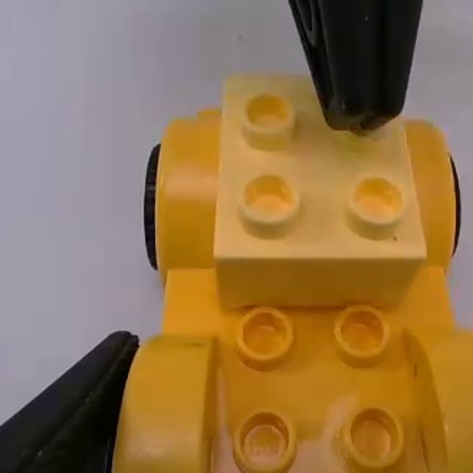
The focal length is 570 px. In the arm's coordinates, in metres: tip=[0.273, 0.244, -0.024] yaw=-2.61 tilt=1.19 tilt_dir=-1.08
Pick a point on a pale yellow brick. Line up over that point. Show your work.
Pale yellow brick: at (319, 278)
Spot straight below the gripper: (317, 362)
Gap right in the picture ≈ -0.001 m
Gap up in the picture ≈ 0.009 m
Picture right, in the arm's axes = (cos(yaw), sin(yaw)) = (cos(-2.61), sin(-2.61)) = (-0.862, -0.507)
Picture up, in the arm's axes = (-sin(yaw), cos(yaw)) = (0.507, -0.862)
Move = gap right × picture right + gap up × picture up = -0.001 × (-0.862, -0.507) + 0.009 × (0.507, -0.862) = (0.005, -0.007) m
Target = tip + move = (0.273, 0.244) + (0.005, -0.007) = (0.278, 0.237) m
Distance to move = √(0.005² + (-0.007)²) = 0.009 m
Lined up to begin with (within 0.02 m)? 0.009 < 0.02, so yes
